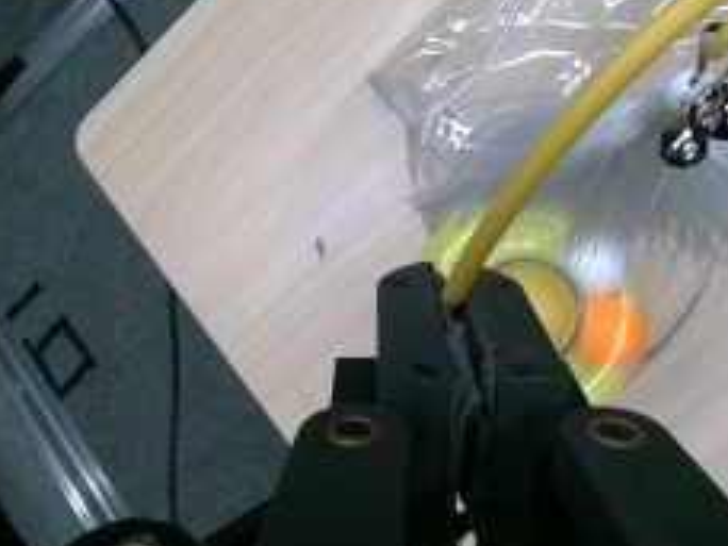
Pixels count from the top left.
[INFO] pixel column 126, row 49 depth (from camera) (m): 1.31
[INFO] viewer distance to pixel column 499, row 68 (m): 0.48
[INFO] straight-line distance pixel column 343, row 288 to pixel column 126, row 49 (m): 1.01
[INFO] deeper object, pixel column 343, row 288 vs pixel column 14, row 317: pixel column 14, row 317
